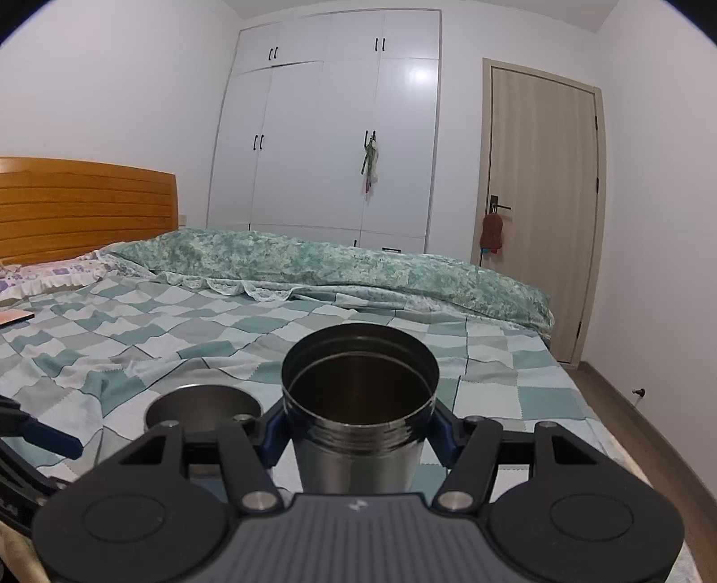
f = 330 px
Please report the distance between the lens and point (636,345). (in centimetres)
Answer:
It's 135.3 centimetres away.
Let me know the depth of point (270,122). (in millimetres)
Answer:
About 2117 millimetres from the camera.
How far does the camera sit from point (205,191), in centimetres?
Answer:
Close to 230.8 centimetres.
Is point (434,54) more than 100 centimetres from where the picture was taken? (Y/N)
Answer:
Y
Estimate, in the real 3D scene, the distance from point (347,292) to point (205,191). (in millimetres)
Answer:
That's roughly 2042 millimetres.
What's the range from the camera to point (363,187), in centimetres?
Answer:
Around 208.7 centimetres.
